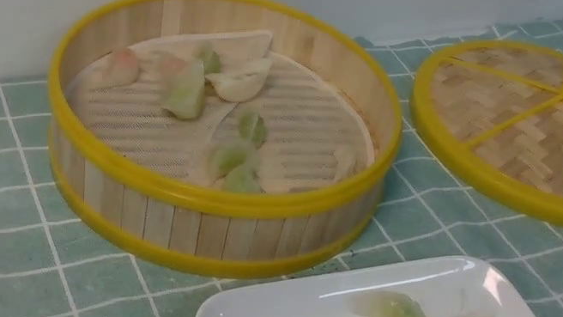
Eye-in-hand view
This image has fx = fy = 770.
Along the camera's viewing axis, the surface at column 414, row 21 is 81.8 centimeters out.
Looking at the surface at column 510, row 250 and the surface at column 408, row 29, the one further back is the surface at column 408, row 29.
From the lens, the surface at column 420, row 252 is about 57.8 centimeters away.
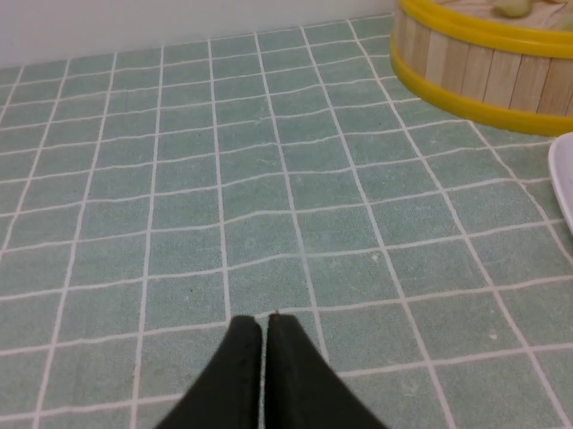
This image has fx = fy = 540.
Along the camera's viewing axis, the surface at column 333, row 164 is 38.6 centimeters out.
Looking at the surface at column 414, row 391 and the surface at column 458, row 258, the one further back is the surface at column 458, row 258.
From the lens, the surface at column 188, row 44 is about 55.1 centimeters away.
